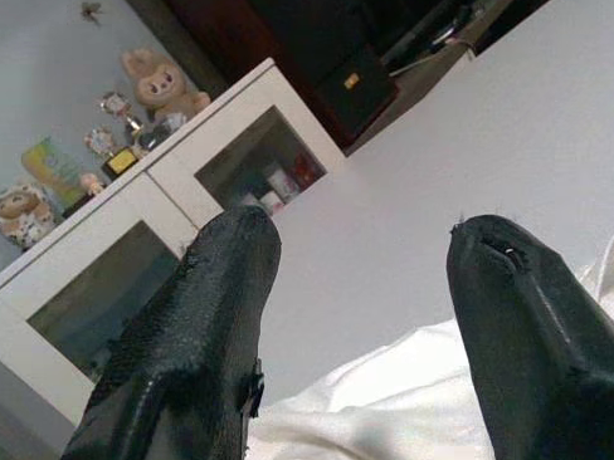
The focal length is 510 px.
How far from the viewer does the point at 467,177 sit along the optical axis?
16.24 inches

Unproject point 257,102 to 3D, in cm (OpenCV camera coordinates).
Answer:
(-10.0, -25.8, 102.4)

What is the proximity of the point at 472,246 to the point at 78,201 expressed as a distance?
1.158 metres

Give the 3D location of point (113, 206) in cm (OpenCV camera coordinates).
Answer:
(-33.6, -4.0, 89.1)

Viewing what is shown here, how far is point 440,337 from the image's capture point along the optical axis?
25.1 centimetres

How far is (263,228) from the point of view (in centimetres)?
9.7

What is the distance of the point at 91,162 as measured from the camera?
1.181 meters

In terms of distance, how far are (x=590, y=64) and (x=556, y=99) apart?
5.4 centimetres

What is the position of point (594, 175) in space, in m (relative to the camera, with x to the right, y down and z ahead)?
(0.170, -0.032, 0.295)

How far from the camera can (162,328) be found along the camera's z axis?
2.55 inches

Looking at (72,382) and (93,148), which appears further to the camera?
(93,148)

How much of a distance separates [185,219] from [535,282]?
905 millimetres

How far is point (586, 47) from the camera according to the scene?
1.558 feet

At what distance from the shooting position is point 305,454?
23.3 cm

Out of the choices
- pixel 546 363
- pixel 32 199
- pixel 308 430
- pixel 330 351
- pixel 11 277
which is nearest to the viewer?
pixel 546 363

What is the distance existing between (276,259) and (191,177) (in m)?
0.877

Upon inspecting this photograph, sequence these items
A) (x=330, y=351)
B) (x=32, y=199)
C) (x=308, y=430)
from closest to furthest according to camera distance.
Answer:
(x=308, y=430), (x=330, y=351), (x=32, y=199)

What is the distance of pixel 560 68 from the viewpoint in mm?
476

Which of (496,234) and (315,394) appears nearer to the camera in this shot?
(496,234)

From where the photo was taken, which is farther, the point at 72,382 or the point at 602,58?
the point at 72,382

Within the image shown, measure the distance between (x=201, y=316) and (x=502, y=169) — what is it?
36.3cm

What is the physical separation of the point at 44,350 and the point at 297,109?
643 millimetres

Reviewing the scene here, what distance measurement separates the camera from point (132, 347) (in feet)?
0.208
